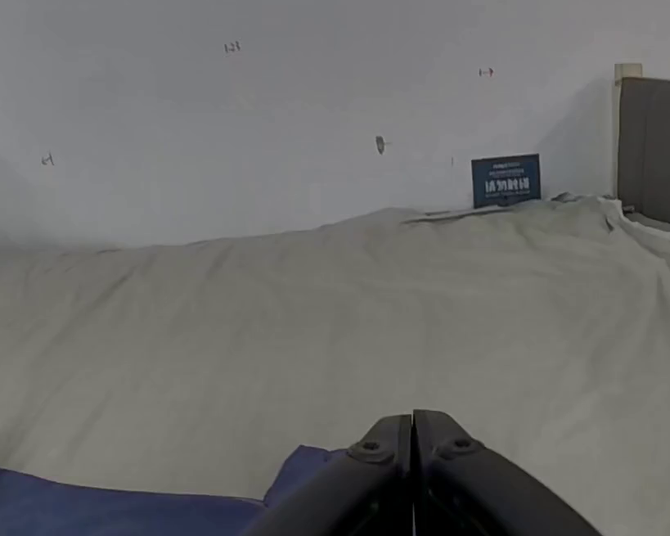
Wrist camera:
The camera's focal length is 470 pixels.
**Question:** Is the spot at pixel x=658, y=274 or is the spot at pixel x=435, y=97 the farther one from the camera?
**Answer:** The spot at pixel x=435, y=97

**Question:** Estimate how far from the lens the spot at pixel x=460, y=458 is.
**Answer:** 8.3 cm

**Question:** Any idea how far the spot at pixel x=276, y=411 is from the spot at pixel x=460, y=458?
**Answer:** 47.8 cm

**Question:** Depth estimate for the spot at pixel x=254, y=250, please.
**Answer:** 103.8 cm

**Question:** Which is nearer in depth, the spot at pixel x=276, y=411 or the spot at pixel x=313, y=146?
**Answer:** The spot at pixel x=276, y=411

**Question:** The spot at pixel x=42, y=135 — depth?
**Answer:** 119.1 cm

